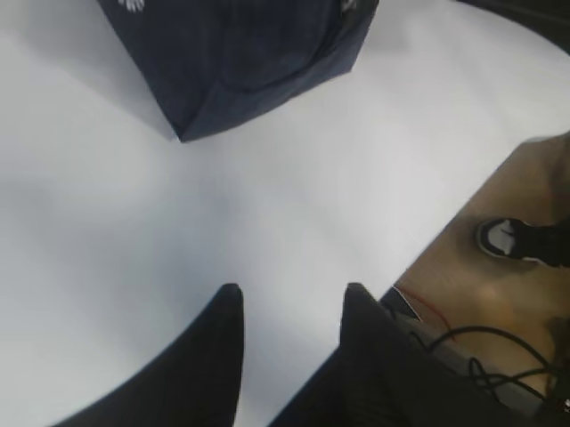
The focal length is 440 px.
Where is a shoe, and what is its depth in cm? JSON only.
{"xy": [503, 237], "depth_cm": 118.7}
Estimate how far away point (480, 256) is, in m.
1.23
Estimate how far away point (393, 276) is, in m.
0.30
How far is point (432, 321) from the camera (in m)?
1.16
